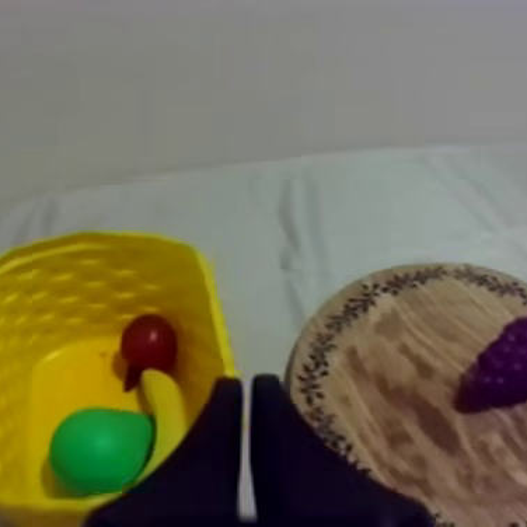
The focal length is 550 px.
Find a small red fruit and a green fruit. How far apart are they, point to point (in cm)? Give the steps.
Small red fruit: pixel (147, 345), depth ≈ 43.4 cm
Green fruit: pixel (101, 442), depth ≈ 33.9 cm
Difference in the image plane ≈ 5.5 cm
Depth difference = 43.4 - 33.9 = 9.5 cm
Straight-line distance = sqrt(difference in the image plane^2 + depth difference^2) = sqrt(5.5^2 + 9.5^2) = 11.0 cm
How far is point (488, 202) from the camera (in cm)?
62.7
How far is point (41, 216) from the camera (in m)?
0.648
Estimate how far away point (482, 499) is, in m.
0.338
